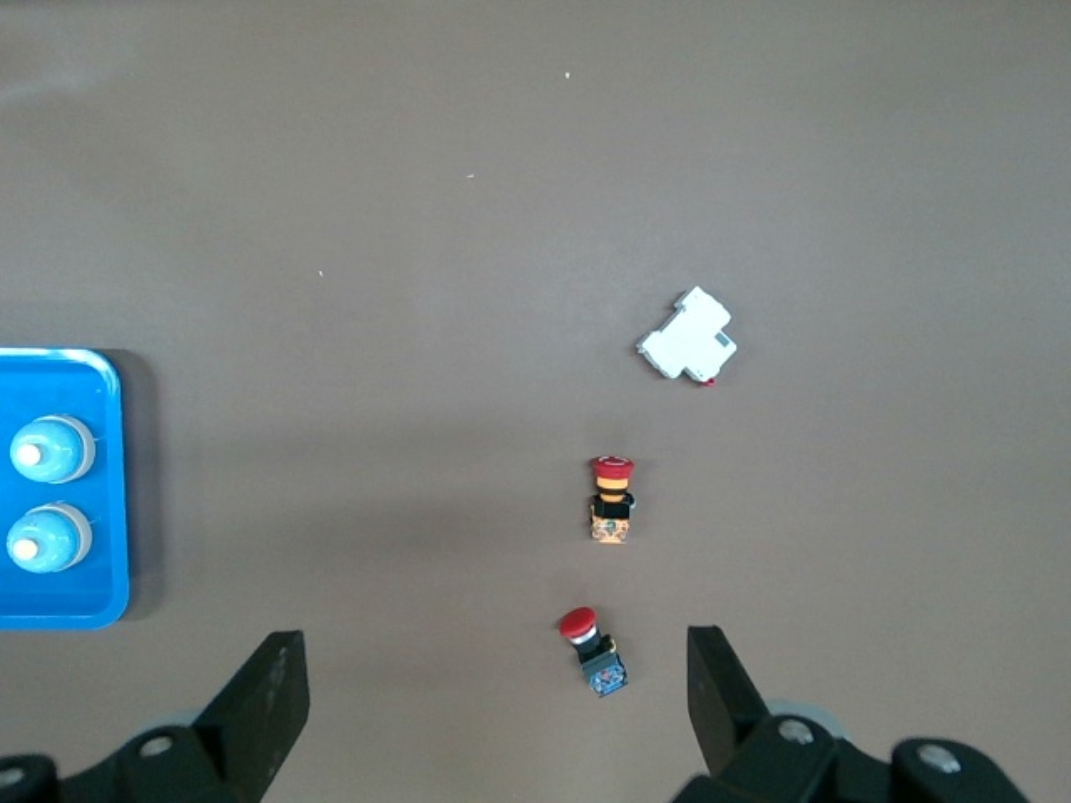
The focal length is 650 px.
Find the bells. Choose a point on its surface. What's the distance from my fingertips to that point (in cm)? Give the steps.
Where the fingertips would meet: at (497, 639), depth ≈ 16.4 cm
Bells: at (51, 449), depth ≈ 57.9 cm
Forward = object depth - fingertip depth = 57.9 - 16.4 = 41.5 cm
Right of the fingertips ≈ -43.1 cm
Down from the fingertips ≈ -1.9 cm
Distance = √(forward² + right² + down²) = √(41.5² + (-43.1)² + (-1.9)²) = 59.9 cm
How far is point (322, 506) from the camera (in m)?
0.625
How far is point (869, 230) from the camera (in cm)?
60.7
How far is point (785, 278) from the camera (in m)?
0.610
